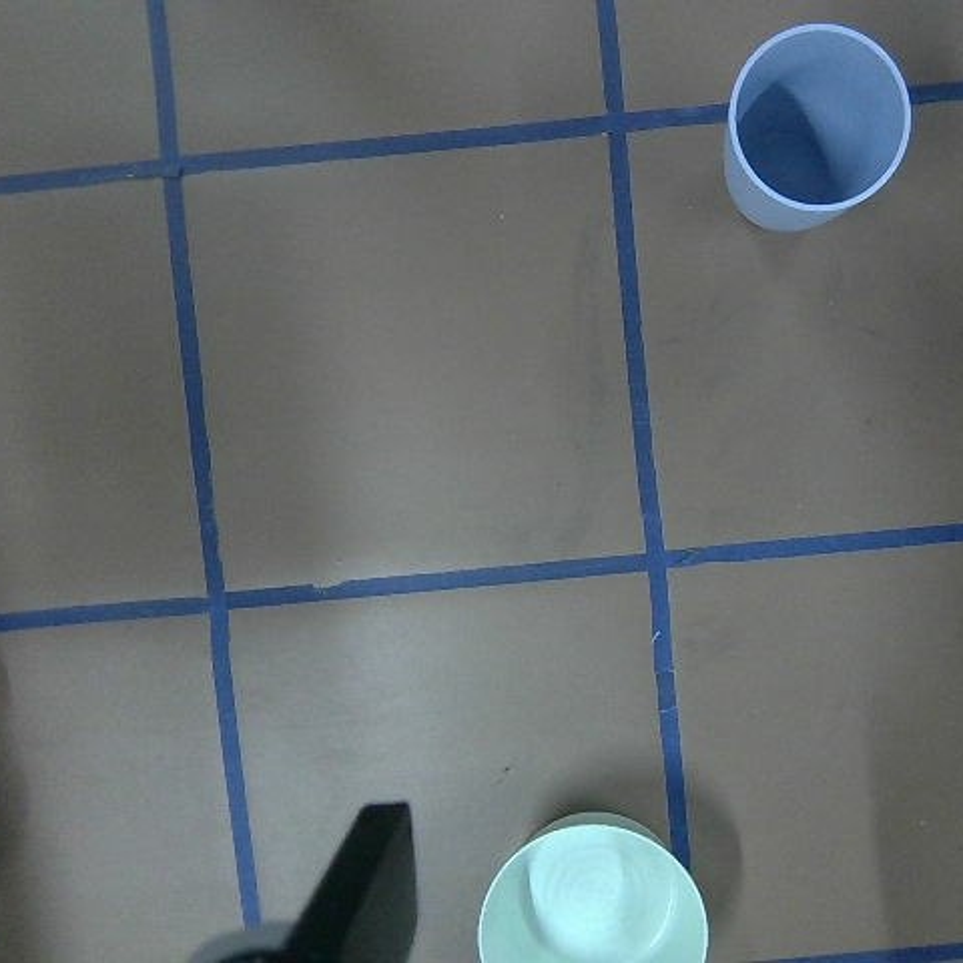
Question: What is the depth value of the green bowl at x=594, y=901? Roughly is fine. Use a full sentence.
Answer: The green bowl sits 53 cm from the camera.

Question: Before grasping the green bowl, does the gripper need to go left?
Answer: Yes

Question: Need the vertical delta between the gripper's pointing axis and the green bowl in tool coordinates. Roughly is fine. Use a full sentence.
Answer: To line the gripper up with the green bowl in its own frame, it must move 22 cm down.

